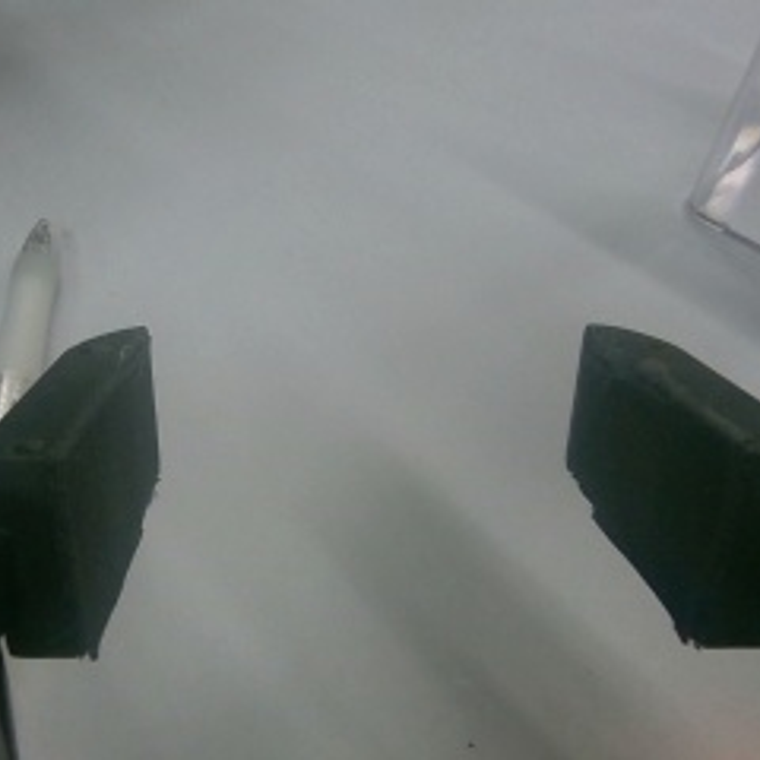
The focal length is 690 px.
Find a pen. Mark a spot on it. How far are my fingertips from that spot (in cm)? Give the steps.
Where the fingertips would meet: at (370, 419), depth ~ 11.2 cm
Pen: at (26, 318), depth ~ 17.5 cm
Ahead = object depth - fingertip depth = 17.5 - 11.2 = 6.3 cm
Right of the fingertips ~ -8.2 cm
Down from the fingertips ~ -2.2 cm
Straight-line distance = sqrt(ahead**2 + right**2 + down**2) = sqrt(6.3**2 + (-8.2)**2 + (-2.2)**2) = 10.6 cm
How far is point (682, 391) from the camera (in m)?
0.08
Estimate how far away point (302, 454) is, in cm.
15.2
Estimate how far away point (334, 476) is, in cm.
14.8
